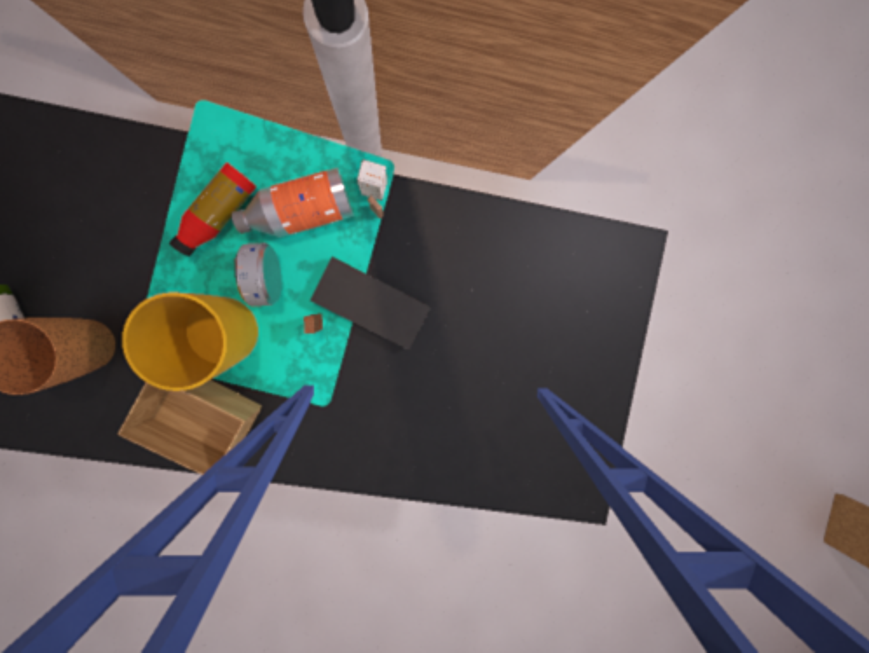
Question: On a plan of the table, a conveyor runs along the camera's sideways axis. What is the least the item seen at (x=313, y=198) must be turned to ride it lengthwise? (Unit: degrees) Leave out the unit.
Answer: 17

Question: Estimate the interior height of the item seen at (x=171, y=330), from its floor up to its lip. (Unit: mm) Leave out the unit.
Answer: 112

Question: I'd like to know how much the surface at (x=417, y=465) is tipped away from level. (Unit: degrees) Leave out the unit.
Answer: 0

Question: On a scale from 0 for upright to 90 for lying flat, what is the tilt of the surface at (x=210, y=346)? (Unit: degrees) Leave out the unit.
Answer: 90

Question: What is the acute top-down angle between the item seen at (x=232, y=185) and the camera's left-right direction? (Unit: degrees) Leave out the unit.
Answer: 50

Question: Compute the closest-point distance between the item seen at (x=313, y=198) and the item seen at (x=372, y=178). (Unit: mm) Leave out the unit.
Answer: 21

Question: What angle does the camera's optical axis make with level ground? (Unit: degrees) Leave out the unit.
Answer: 82

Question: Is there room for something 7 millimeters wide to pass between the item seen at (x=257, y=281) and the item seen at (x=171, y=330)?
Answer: Yep

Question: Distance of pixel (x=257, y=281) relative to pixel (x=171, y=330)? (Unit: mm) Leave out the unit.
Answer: 153

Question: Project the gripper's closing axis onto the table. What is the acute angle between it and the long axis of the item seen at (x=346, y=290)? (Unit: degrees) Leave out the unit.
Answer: 26

